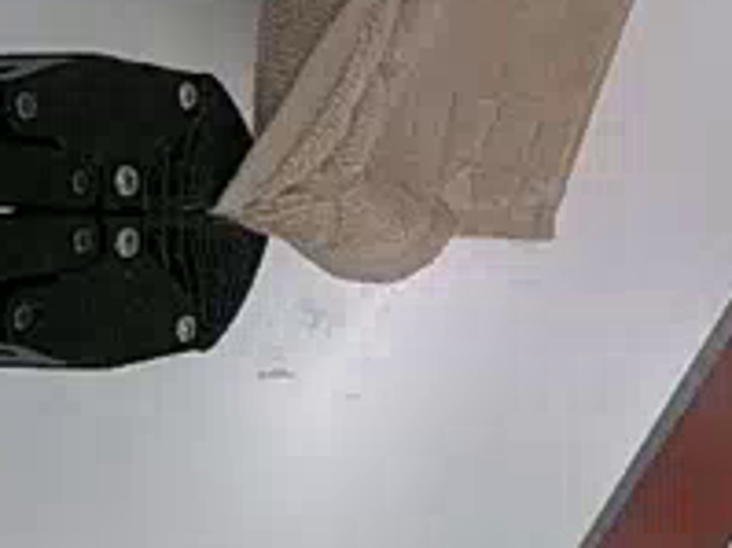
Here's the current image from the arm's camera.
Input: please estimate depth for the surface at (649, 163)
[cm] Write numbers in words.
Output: forty-four centimetres
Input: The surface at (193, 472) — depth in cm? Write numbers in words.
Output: forty centimetres
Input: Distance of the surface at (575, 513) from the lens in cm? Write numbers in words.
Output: fifty-seven centimetres
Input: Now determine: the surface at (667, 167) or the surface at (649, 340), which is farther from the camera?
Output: the surface at (649, 340)
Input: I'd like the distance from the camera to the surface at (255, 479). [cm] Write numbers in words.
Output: forty-two centimetres
